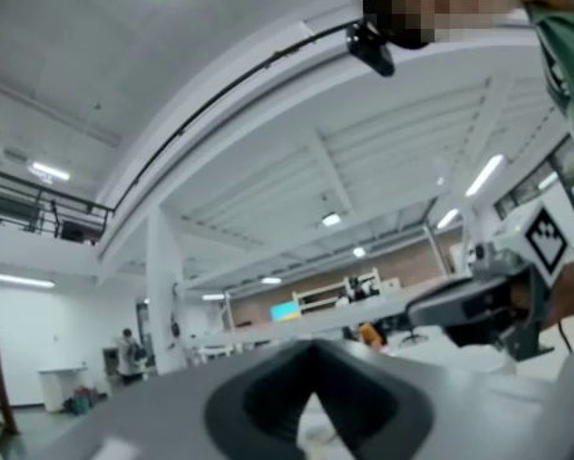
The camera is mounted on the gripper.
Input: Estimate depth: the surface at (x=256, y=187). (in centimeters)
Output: Somewhere near 219.4 cm.
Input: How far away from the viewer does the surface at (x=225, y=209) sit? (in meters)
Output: The camera is 2.471 m from the surface at (x=225, y=209).
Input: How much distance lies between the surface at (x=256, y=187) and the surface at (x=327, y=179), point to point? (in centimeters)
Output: approx 85.4 cm
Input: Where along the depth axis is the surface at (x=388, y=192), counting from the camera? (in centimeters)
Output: Roughly 277.0 cm from the viewpoint.
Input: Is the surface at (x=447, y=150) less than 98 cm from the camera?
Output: no
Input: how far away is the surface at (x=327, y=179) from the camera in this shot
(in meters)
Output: I'd say 2.266 m.
